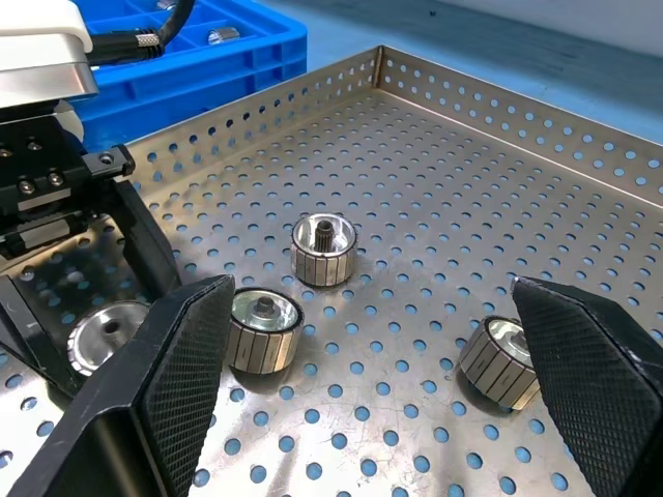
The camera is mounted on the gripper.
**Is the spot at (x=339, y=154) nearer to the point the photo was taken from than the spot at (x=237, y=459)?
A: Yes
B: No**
B

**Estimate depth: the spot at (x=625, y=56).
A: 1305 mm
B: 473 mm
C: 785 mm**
B

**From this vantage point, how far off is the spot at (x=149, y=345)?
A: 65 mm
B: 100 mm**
A

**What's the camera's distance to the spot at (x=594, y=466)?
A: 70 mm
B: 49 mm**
A

